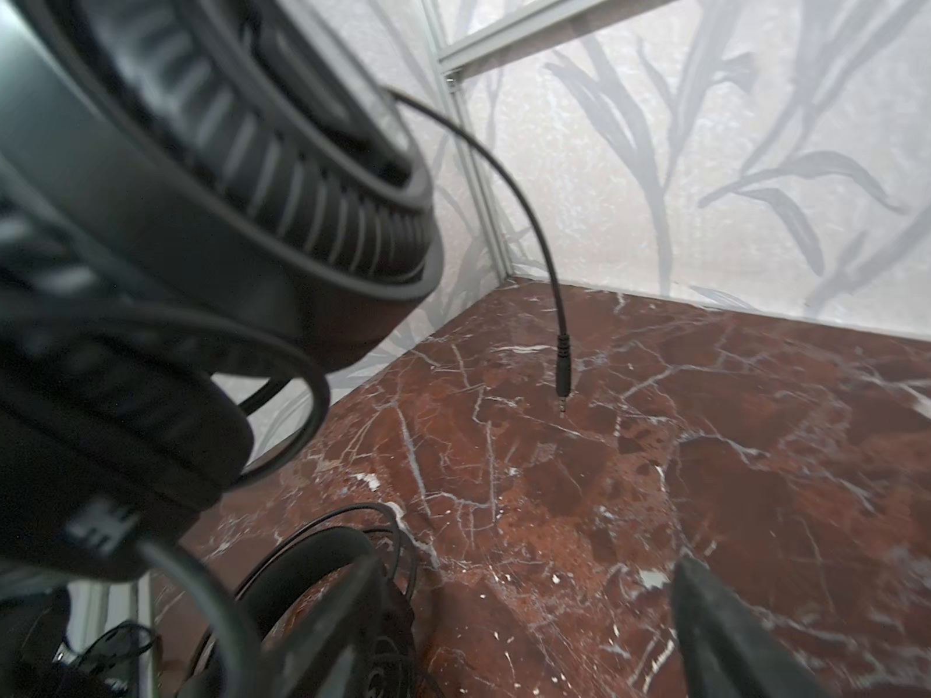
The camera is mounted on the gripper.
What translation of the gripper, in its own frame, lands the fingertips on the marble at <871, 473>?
0.294 metres right / 0.144 metres down / 0.184 metres forward
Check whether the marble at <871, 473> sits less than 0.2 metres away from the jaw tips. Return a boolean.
False
